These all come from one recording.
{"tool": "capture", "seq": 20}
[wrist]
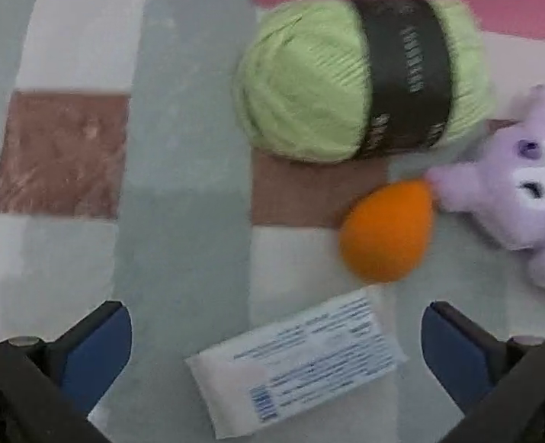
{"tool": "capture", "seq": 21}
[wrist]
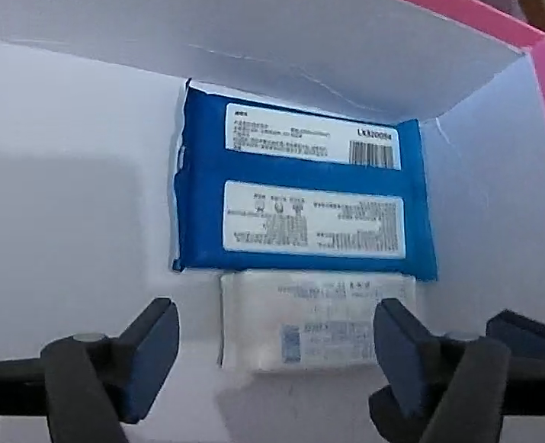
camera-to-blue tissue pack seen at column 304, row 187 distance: 25.8 cm
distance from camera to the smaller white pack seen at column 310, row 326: 23.5 cm
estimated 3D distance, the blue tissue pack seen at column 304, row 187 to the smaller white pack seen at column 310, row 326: 6.4 cm
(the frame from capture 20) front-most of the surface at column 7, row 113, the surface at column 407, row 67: The surface at column 407, row 67
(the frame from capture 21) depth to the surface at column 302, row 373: 24.8 cm
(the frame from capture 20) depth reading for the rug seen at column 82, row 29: 29.3 cm
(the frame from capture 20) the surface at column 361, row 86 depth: 23.3 cm
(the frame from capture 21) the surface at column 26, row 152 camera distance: 22.7 cm
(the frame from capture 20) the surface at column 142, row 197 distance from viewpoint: 27.3 cm
